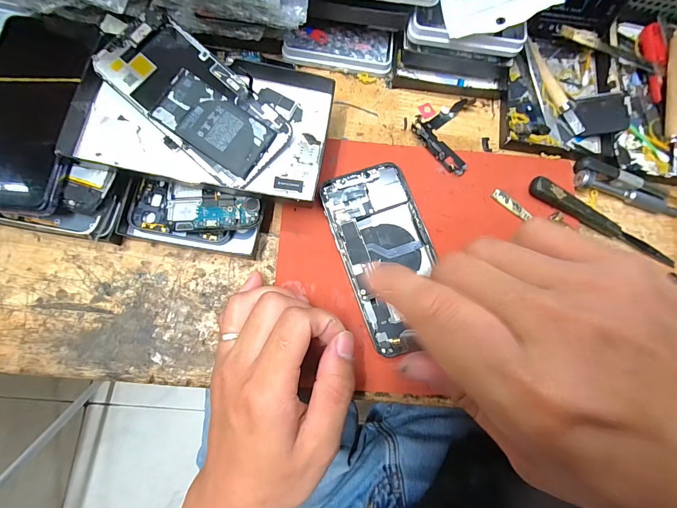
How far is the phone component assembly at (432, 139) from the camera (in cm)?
29.8
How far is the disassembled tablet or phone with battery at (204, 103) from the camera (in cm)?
24.4
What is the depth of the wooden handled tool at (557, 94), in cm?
31.1
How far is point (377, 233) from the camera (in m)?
0.262
